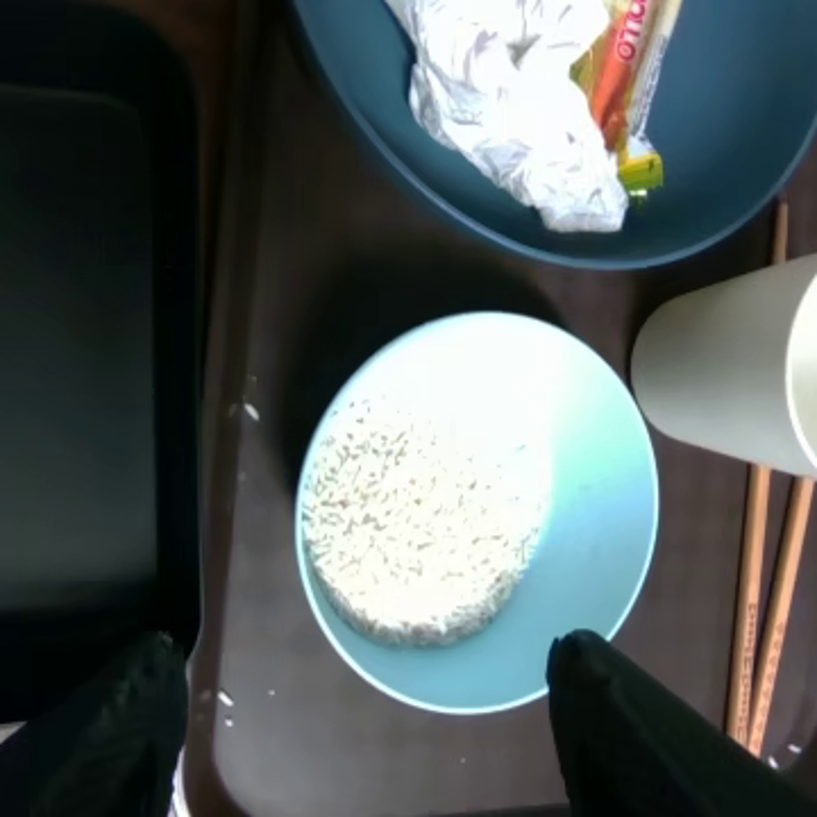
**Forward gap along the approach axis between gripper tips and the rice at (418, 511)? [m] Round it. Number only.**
0.14

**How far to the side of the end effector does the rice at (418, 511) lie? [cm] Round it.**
right by 2

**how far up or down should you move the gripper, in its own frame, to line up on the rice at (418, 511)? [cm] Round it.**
down by 7

